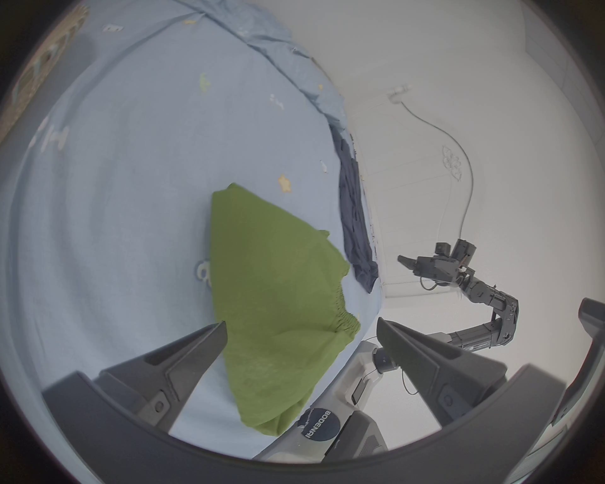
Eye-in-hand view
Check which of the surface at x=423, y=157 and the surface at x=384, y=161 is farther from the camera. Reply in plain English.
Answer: It would be the surface at x=384, y=161.
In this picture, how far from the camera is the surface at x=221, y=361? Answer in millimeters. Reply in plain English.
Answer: I'd say 139 mm.
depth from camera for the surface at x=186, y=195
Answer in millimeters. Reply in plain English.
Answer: Its depth is about 146 mm.
